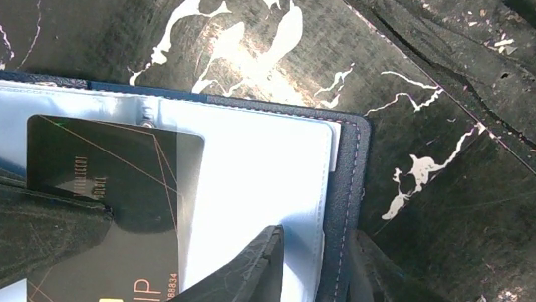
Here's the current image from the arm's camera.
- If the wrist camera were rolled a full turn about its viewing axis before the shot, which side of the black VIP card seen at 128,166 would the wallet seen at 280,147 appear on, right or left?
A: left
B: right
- B
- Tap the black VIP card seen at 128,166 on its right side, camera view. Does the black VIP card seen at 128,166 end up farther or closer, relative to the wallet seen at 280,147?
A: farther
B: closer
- A
